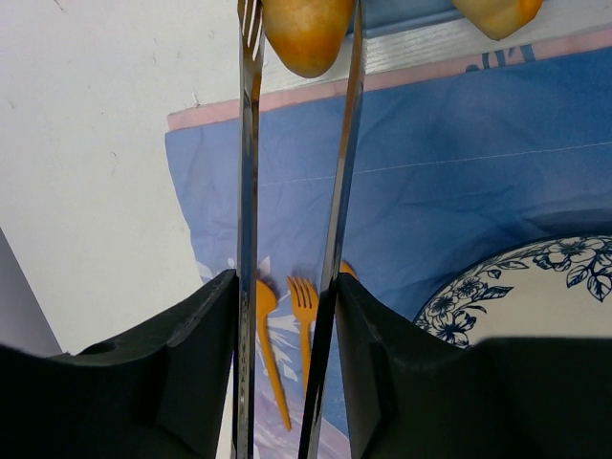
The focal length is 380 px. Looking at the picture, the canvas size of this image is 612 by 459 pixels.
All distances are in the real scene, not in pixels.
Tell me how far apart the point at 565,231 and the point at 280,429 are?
30.0cm

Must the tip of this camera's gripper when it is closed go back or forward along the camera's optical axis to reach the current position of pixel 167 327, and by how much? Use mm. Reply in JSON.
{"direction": "back", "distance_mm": 62}

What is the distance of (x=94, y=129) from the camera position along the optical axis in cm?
30.7

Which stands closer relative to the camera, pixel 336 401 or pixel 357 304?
pixel 357 304

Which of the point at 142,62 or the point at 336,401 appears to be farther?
the point at 336,401

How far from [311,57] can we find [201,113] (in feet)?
0.354

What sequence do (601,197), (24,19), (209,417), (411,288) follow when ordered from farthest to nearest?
(24,19)
(411,288)
(601,197)
(209,417)

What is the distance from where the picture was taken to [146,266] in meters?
0.346

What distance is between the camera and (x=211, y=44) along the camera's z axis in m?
0.247

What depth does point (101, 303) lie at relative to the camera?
0.391 meters

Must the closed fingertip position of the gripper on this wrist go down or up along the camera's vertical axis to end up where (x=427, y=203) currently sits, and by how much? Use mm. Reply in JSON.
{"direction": "up", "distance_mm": 37}

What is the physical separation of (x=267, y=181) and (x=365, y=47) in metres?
0.108

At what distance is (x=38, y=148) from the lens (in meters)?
0.337

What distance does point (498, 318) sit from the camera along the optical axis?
0.799ft

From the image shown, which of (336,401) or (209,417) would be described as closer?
(209,417)

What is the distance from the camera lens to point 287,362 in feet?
1.079

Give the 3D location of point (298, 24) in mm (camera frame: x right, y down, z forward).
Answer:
(-2, -104, 183)

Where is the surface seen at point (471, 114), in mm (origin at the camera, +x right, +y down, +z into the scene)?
(96, -68, 210)

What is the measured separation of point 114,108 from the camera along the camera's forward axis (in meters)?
0.292

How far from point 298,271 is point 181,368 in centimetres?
21.0

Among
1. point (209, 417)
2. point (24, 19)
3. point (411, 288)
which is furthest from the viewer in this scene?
point (24, 19)

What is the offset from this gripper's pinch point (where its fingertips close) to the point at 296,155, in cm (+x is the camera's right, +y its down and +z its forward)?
(0.2, -7.1, 10.5)

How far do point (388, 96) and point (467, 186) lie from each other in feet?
0.236

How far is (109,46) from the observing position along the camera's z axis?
273mm

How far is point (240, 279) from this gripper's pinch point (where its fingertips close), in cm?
1.9

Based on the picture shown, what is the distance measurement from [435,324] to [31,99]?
14.77 inches

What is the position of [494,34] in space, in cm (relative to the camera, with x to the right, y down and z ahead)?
(8.9, -9.2, 17.0)
